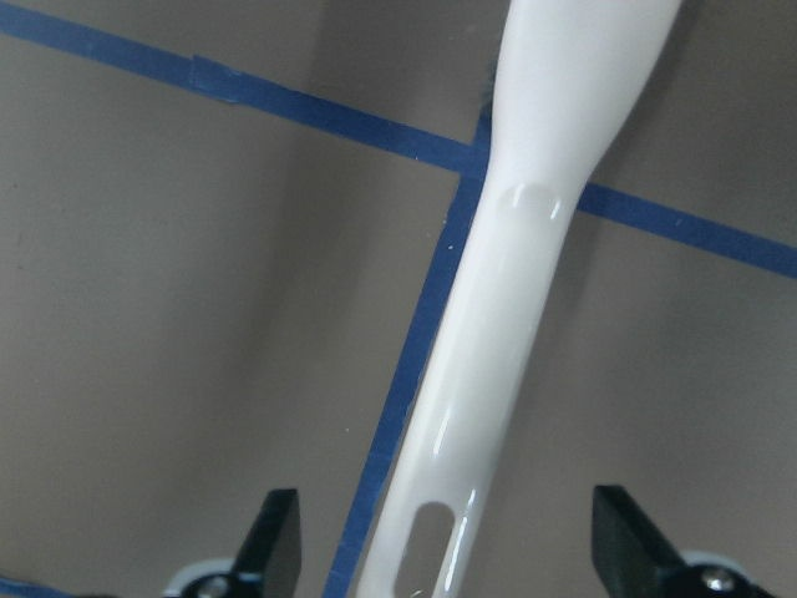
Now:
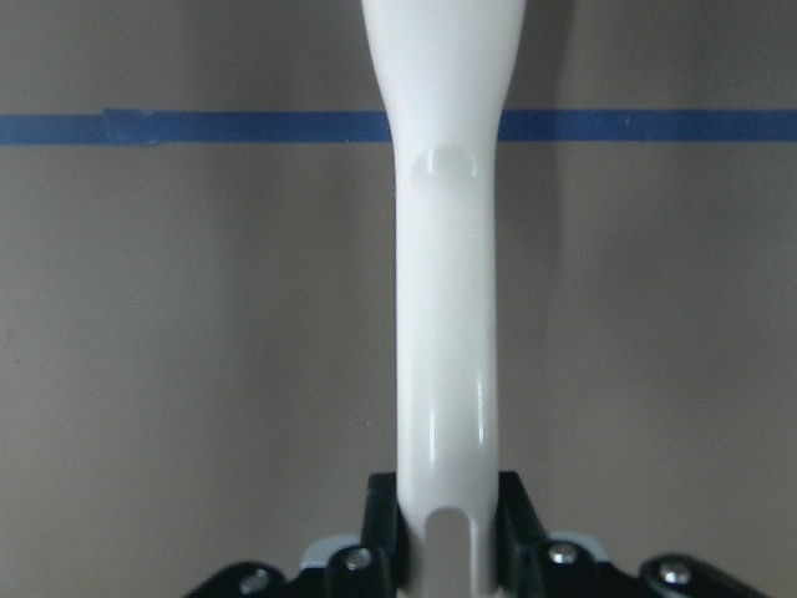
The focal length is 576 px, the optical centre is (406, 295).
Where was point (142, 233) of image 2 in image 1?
[190, 182]
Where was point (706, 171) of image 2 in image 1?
[726, 285]
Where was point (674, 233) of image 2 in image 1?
[681, 332]
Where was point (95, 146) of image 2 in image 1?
[173, 86]
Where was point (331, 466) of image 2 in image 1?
[296, 458]
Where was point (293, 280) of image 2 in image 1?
[320, 271]
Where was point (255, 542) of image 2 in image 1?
[196, 512]
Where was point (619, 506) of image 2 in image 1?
[554, 571]
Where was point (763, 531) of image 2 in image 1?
out of view
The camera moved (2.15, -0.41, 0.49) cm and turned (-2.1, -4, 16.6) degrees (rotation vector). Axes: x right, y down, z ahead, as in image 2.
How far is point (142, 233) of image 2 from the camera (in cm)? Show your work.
In image 1: (190, 182)
Lens distortion: small
Without the rotation = (190, 182) rotated by (2.1, 4, -16.6) degrees = (208, 223)
Parallax in x = 208 - 142 = 66 px
Pixels from centre = 208 - 406 = -198 px
Depth = (focal length * move right - pixels from centre * move ahead) / parallax = (576 * 2.15 - (-198) * 0.49) / 66 = (1238.4 - (-97.02)) / 66 = 1335.42 / 66 = 20.2 cm
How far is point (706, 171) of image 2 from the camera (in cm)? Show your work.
In image 1: (726, 285)
Lens distortion: small
Without the rotation = (726, 285) rotated by (2.1, 4, -16.6) degrees = (761, 162)
Parallax in x = 761 - 706 = 55 px
Pixels from centre = 761 - 406 = 355 px
Depth = (focal length * move right - pixels from centre * move ahead) / parallax = (576 * 2.15 - 355 * 0.49) / 55 = (1238.4 - 173.95) / 55 = 1064.45 / 55 = 19.4 cm
